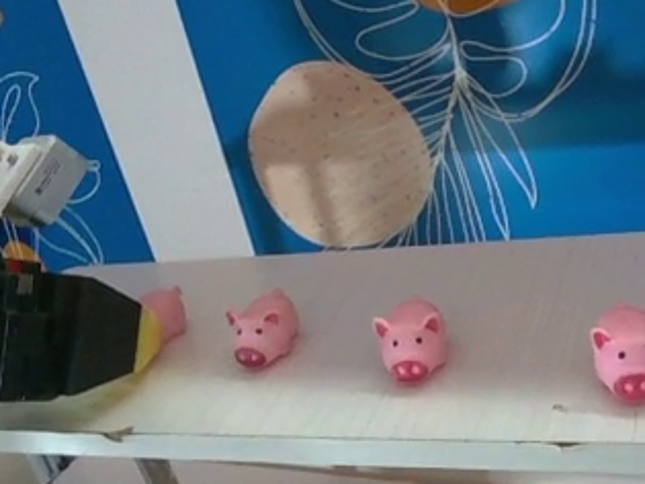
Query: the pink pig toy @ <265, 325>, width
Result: 0.04 m
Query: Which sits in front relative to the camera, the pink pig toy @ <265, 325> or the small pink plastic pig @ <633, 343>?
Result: the small pink plastic pig
